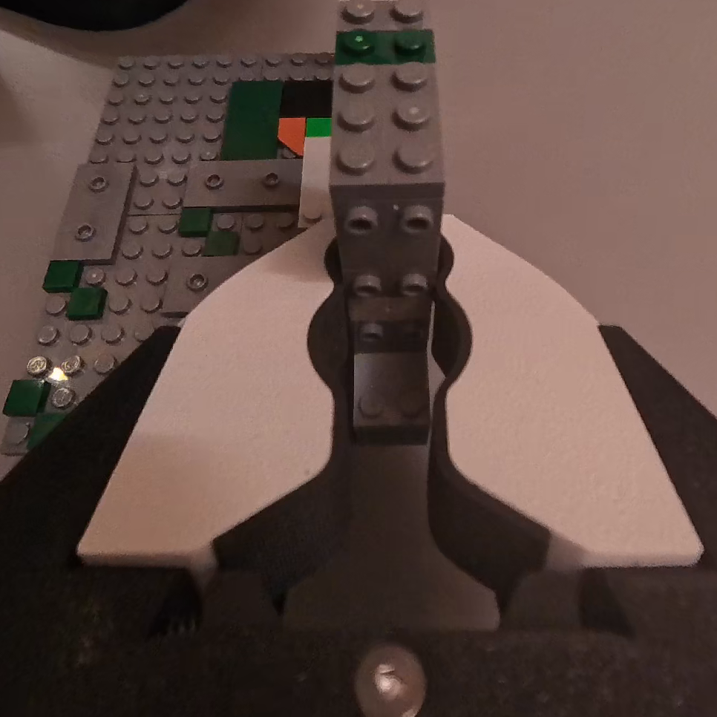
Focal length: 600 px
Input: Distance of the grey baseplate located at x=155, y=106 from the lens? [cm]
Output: about 18.0 centimeters
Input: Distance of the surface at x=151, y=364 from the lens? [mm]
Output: about 90 millimeters
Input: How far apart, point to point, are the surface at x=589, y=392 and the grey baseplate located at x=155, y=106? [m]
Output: about 0.160 meters
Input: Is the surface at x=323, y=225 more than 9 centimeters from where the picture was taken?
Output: yes
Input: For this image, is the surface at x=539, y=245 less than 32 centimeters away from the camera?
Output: yes
